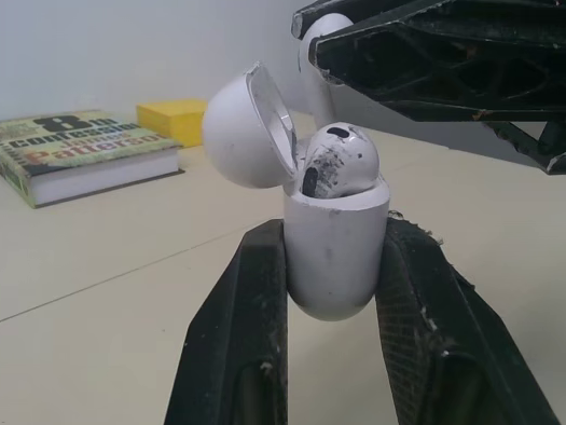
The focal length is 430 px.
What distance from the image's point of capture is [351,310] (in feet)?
0.270

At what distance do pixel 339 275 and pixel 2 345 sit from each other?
0.783 feet

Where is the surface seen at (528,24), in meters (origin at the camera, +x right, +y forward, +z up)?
(0.052, 0.085, 0.040)

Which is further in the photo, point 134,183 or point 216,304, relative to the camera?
point 134,183

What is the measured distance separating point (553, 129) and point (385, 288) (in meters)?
0.074

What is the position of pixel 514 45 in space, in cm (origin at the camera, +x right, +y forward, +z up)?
(4.7, 8.3, 3.4)

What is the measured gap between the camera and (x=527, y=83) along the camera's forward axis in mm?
90

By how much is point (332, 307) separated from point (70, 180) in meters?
0.410

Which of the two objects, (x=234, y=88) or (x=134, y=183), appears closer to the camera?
(x=234, y=88)

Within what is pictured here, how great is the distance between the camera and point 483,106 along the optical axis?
0.093 meters

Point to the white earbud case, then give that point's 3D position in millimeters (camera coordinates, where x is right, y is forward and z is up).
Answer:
[336,251], at (10, 75, -7)

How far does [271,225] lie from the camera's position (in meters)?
0.086

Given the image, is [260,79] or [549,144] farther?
[549,144]

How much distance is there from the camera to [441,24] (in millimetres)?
82

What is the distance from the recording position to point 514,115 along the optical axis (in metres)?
0.096

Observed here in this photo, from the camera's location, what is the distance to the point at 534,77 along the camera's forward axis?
0.089 metres

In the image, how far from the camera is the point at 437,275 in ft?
0.223

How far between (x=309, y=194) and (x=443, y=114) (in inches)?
1.69
